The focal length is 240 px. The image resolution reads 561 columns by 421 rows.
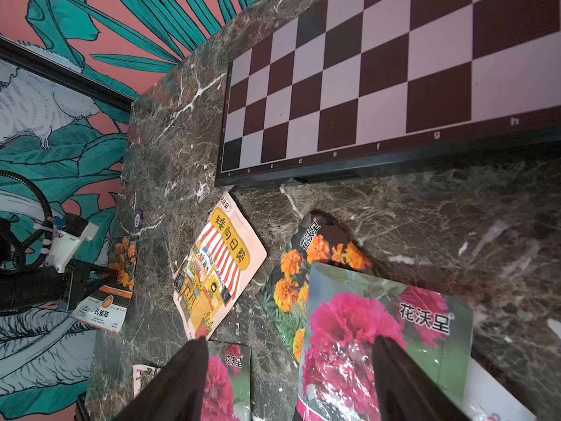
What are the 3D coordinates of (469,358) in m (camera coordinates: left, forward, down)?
(-0.106, 0.127, 0.077)

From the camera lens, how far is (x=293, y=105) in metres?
0.21

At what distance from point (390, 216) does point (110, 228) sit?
0.72 meters

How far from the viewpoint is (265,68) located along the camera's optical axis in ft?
0.79

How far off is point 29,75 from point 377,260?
2.589ft

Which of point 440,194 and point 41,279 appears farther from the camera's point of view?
point 41,279

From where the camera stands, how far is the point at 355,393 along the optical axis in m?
0.16

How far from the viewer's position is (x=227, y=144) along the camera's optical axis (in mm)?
268

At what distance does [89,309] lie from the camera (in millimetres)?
446

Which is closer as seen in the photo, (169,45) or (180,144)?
(180,144)

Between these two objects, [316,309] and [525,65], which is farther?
[316,309]

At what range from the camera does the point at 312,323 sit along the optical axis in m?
0.19

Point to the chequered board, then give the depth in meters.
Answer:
[400, 83], 0.150 meters

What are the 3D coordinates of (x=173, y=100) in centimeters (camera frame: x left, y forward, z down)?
(20.2, 45.5, -19.3)

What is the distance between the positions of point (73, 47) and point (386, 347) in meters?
0.71

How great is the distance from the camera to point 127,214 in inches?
21.07

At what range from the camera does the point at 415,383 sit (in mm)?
66

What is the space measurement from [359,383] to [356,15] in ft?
0.81
